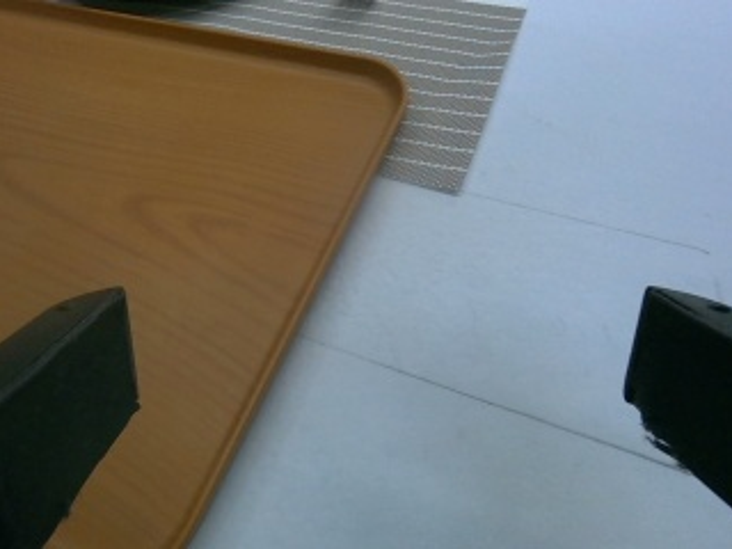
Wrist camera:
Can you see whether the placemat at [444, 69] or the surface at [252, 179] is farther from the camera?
The placemat at [444, 69]
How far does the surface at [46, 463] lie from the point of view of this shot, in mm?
Approximately 63 millimeters
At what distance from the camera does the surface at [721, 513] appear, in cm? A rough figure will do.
Approximately 16 centimeters
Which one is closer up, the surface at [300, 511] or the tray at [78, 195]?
The surface at [300, 511]
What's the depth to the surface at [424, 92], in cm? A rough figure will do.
Approximately 27 centimeters
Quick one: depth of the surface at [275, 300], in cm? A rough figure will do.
Approximately 20 centimeters
